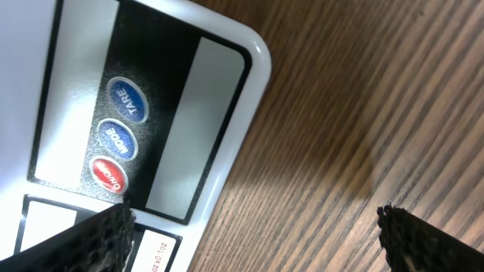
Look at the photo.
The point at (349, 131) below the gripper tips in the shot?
no
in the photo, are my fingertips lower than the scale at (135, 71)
yes
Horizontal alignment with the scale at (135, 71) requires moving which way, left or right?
left
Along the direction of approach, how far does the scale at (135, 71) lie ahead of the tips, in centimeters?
0.7
